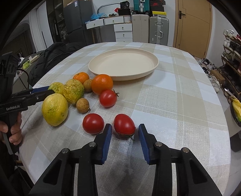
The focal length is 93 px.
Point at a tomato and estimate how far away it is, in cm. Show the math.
Location: (124, 124)
Opposite edges: (113, 122), (135, 126)
Size in the image = √((135 − 113)² + (126 − 122)²) = 22 px
True size ≈ 3.1 cm
Depth = focal length × true size ÷ size in the image = 93 × 3.1 ÷ 22 = 13.1 cm
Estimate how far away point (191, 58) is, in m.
0.360
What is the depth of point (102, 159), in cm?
6.5
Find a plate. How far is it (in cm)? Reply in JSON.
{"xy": [125, 62], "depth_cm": 28.7}
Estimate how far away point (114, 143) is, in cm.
13.2
